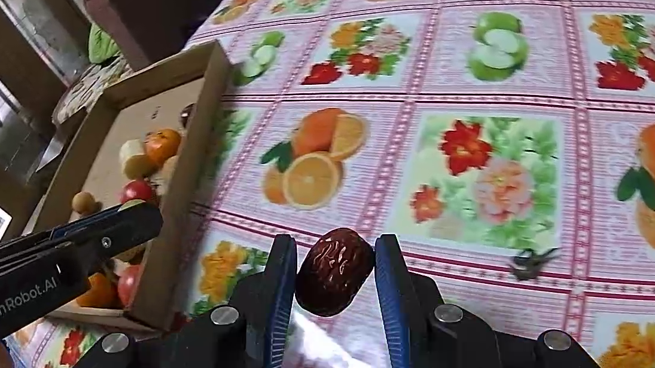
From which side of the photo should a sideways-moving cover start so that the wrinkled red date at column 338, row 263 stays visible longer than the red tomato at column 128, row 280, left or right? left
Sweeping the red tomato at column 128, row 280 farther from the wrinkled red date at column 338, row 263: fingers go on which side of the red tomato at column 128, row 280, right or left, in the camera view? right
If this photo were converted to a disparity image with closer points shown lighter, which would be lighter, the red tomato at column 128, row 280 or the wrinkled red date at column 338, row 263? the wrinkled red date
